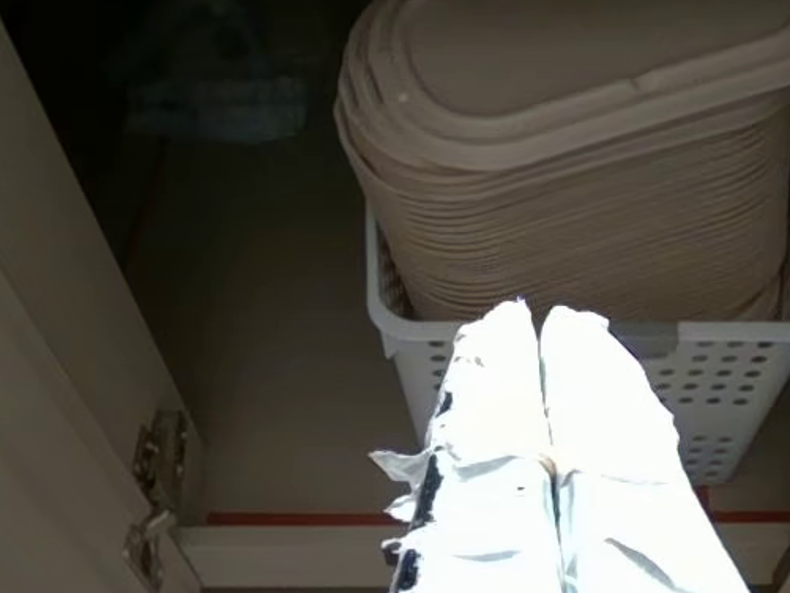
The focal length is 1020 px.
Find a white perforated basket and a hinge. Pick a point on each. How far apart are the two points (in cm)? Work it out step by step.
White perforated basket: pixel (719, 365), depth ≈ 57.9 cm
Hinge: pixel (158, 451), depth ≈ 63.0 cm
Gap in the image plane ≈ 33.8 cm
Depth gap = 63.0 − 57.9 = 5.1 cm
Straight-line distance = √(gap in the image plane² + depth gap²) = √(33.8² + 5.1²) = 34.2 cm
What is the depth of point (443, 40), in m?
0.493
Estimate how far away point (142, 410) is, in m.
0.614
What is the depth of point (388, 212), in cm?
53.7
